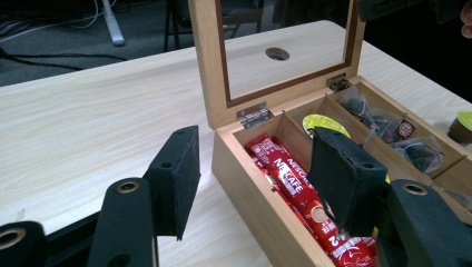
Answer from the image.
Sweeping your gaze down the frame from its upper edge, which would you notice first, the silver hinge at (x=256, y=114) or the lid? Answer: The lid
If you read the image row by row starting at the top edge, which of the lid or the silver hinge comes up first? Answer: The lid
